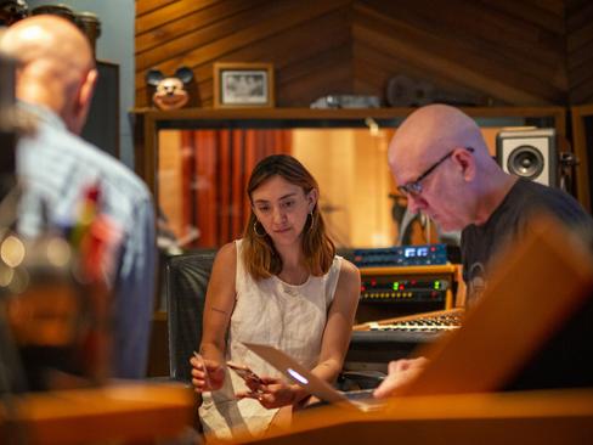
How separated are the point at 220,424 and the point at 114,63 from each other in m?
3.65

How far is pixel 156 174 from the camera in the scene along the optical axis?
6399 mm

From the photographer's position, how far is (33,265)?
1.25 metres

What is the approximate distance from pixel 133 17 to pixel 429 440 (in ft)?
18.1

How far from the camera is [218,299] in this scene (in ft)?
11.1

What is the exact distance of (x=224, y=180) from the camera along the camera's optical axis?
6.63 metres

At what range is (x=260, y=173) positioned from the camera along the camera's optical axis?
3.39 m

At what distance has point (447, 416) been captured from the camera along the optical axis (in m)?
1.48

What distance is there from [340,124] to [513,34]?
1.29 metres

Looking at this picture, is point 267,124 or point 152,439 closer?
point 152,439

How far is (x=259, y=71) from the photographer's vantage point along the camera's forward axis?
658 cm

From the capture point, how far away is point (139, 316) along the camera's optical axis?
1.63 m

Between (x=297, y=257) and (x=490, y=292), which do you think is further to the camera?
(x=297, y=257)

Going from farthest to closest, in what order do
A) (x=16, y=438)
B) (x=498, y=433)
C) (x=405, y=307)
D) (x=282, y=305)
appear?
(x=405, y=307) > (x=282, y=305) > (x=498, y=433) > (x=16, y=438)

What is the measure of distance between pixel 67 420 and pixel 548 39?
605cm

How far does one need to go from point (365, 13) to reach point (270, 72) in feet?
2.48

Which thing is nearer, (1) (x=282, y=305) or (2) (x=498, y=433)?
(2) (x=498, y=433)

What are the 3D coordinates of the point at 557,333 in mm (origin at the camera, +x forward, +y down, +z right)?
(1499, 159, 373)

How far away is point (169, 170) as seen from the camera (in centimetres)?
651

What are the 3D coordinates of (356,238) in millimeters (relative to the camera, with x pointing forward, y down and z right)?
(6563, 103, 378)

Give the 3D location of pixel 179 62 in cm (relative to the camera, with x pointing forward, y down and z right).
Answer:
(667, -103, -75)

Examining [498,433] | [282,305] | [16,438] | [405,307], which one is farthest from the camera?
[405,307]

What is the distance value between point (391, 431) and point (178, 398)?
0.40 metres
